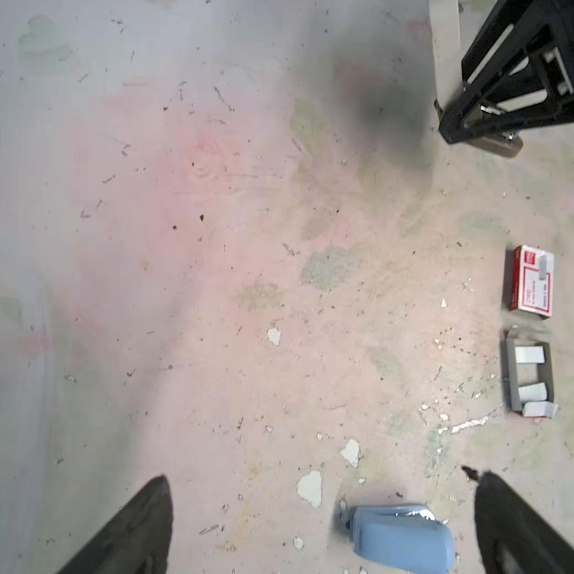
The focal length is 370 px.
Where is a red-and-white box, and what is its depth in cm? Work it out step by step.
Pixel: (534, 262)
Opposite edges: (530, 311), (535, 248)
Span in pixels = sqrt((535 - 530)^2 + (311 - 248)^2) = 63 px
True span: about 5.1 cm
Distance from the camera = focal length * true span / span in pixels = 370 * 5.1 / 63 = 30.0 cm
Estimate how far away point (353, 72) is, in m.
0.33
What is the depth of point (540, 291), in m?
0.30
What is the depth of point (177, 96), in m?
0.30
